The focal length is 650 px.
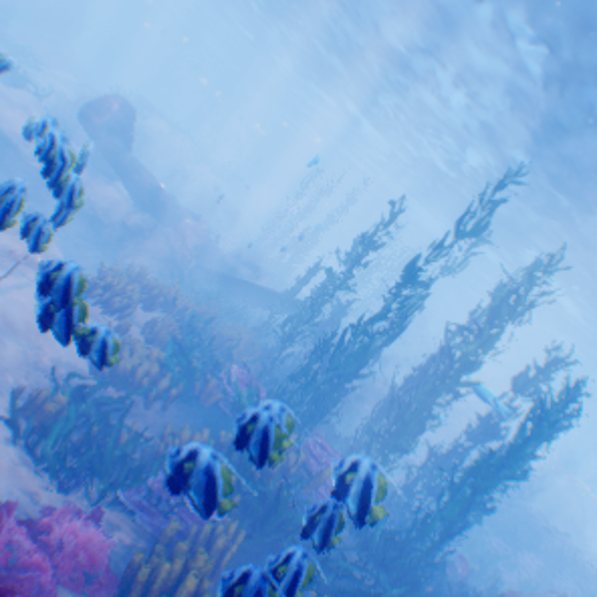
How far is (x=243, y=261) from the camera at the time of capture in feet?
105

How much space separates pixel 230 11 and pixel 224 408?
1745 inches

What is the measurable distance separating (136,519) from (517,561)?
17629 millimetres

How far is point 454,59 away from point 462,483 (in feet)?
53.9

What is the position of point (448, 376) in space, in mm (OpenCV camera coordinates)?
(3154, 1574, 13258)

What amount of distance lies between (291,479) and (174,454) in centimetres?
544

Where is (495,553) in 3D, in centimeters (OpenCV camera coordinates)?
(665, 846, 2160)

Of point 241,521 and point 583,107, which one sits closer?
point 241,521

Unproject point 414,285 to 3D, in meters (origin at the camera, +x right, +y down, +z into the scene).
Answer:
(2.50, -0.31, 13.53)

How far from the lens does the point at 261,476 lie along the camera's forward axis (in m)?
10.8

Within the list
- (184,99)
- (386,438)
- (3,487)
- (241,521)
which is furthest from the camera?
(184,99)

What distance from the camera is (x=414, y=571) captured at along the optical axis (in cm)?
1194

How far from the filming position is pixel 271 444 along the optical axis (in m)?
5.58

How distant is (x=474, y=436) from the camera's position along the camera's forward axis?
620 inches

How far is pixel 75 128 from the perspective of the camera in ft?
98.4

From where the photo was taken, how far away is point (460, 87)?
24.7 metres

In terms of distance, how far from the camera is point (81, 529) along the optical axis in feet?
25.4

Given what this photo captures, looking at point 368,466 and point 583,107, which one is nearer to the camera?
point 368,466

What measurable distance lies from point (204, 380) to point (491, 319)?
6109mm

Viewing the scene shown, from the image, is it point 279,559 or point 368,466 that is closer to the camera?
point 279,559

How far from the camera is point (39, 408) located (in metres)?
9.71

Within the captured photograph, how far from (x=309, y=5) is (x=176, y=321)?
22560mm

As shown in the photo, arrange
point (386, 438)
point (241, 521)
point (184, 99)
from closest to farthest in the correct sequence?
point (241, 521) → point (386, 438) → point (184, 99)
